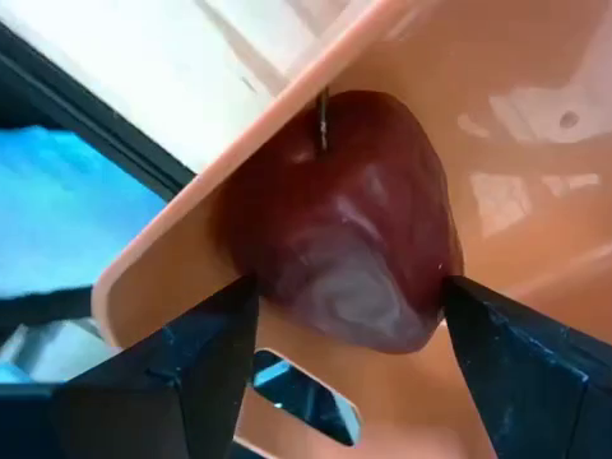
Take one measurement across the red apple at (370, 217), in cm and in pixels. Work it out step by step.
True size ≈ 5.8 cm
Opposite edges: (280, 308), (435, 153)
Size in the image = sqrt((435 - 280)^2 + (308 - 153)^2) = 219 px
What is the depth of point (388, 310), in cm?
10.3
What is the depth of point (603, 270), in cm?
15.2
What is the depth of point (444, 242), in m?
0.109
